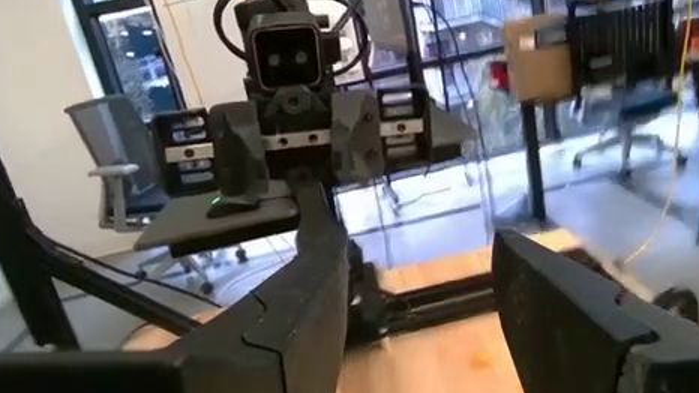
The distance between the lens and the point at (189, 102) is 3.1 metres.
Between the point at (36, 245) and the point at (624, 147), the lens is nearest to the point at (36, 245).
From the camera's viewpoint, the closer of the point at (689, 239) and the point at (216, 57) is the point at (689, 239).
